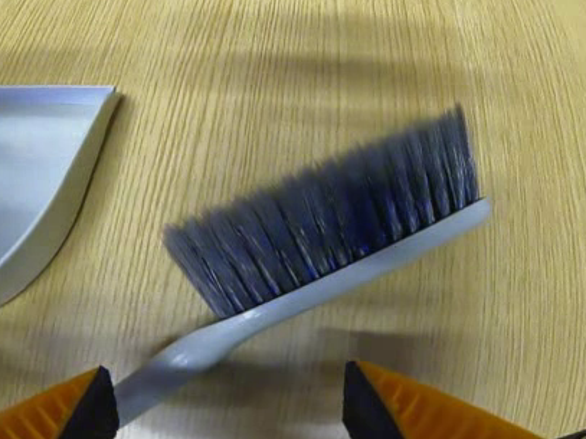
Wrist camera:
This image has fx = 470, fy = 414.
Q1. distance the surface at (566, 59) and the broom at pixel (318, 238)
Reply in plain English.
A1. 188 millimetres or so.

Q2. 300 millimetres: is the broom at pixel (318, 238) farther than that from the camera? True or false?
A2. false

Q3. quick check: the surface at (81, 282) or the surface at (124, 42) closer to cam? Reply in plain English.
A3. It's the surface at (81, 282).

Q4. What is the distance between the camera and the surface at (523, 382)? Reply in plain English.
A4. Approximately 166 millimetres.

